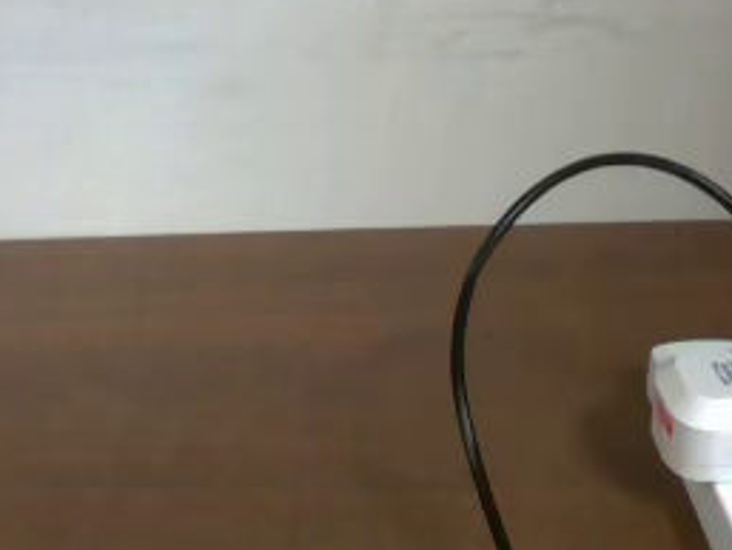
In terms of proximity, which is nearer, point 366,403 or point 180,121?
point 366,403

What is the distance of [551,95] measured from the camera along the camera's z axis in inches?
23.41

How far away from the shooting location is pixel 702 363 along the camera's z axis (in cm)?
35.4

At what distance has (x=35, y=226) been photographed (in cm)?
63.9

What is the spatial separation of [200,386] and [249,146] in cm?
20.5

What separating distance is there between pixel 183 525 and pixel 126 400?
0.337 ft

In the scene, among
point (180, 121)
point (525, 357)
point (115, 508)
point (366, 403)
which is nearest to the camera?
point (115, 508)

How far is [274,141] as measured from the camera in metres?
0.611

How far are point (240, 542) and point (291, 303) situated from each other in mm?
204

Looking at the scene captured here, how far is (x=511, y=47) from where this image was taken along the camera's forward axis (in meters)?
0.583

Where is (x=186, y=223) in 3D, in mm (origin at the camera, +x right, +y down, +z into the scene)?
(-122, -34, 636)

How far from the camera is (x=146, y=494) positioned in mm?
386

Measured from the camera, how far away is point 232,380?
0.467 metres

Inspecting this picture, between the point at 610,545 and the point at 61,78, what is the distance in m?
0.443

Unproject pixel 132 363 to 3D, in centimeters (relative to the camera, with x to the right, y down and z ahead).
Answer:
(-12.3, 4.7, 48.7)

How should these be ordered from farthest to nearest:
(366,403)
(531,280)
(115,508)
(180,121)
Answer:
(180,121), (531,280), (366,403), (115,508)

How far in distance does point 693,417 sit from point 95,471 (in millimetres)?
251

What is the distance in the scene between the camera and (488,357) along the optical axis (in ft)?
1.559

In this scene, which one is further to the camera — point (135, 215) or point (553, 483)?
point (135, 215)

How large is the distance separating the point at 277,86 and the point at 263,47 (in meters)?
0.026

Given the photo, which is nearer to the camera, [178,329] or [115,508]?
[115,508]

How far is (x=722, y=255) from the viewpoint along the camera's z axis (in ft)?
1.886

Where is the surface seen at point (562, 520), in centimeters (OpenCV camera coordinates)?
(7.8, 9.7, 36.1)
